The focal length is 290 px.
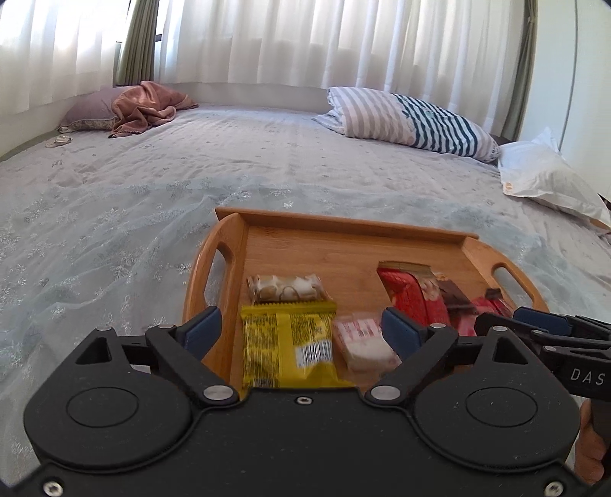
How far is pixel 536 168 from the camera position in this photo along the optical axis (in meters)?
0.76

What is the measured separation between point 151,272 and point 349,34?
1561 millimetres

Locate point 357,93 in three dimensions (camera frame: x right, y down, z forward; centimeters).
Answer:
(23.5, -64.9, 112.4)

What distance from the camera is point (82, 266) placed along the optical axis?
0.22 m

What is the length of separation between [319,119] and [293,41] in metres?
0.52

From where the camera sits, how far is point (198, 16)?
1.11 meters

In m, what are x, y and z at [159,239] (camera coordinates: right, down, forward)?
(-0.148, -0.001, 0.265)

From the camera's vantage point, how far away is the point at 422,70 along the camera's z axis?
4.363ft

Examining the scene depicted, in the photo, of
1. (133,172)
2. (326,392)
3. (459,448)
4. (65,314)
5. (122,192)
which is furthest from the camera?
(133,172)

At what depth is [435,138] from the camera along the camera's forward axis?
111.2 cm

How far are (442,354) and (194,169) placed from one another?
53.1cm

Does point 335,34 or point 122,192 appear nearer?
point 122,192

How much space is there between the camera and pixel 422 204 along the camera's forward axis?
467mm

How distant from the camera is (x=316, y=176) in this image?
0.55 meters

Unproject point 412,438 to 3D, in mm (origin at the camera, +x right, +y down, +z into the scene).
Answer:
(22, 39, 44)

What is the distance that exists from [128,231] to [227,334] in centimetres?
18.2

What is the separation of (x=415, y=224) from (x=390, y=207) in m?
0.06

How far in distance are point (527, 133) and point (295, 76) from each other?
1.43m

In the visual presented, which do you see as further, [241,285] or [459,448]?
[241,285]

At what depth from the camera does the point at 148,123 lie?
84.2 cm

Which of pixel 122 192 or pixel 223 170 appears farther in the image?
pixel 223 170

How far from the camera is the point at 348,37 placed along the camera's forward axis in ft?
4.07

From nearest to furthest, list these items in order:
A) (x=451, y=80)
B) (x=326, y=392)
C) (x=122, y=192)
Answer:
(x=326, y=392) → (x=122, y=192) → (x=451, y=80)
